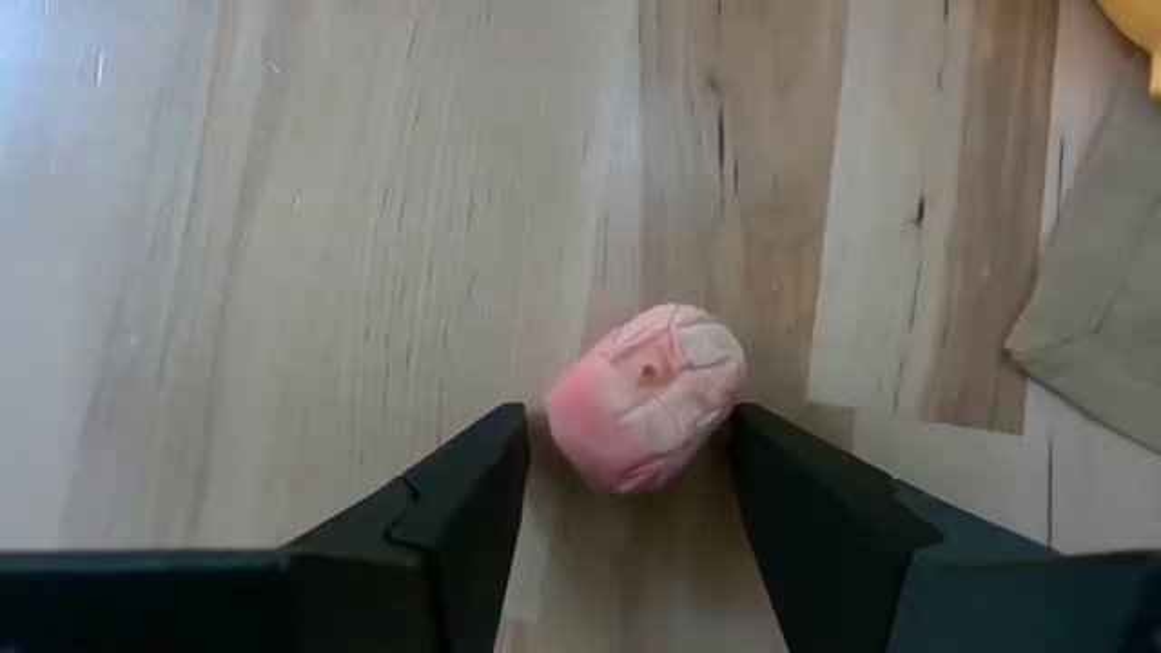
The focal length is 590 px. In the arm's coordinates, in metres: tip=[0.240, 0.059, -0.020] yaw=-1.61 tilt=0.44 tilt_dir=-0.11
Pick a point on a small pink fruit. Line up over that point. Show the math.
Small pink fruit: at (646, 394)
Going straight down, the gripper lands at: (638, 434)
Gap right in the picture ≈ 0.000 m
Gap up in the picture ≈ 0.007 m
Picture right, in the arm's axes = (cos(yaw), sin(yaw)) = (cos(-1.61), sin(-1.61)) = (-0.039, -0.999)
Picture up, in the arm's axes = (-sin(yaw), cos(yaw)) = (0.999, -0.039)
Move = gap right × picture right + gap up × picture up = 0.000 × (-0.039, -0.999) + 0.007 × (0.999, -0.039) = (0.007, 0.000) m
Target = tip + move = (0.240, 0.059) + (0.007, 0.000) = (0.247, 0.059) m
Distance to move = √(0.007² + 0.000²) = 0.007 m
Lined up to begin with (within 0.02 m)? 0.007 < 0.02, so yes
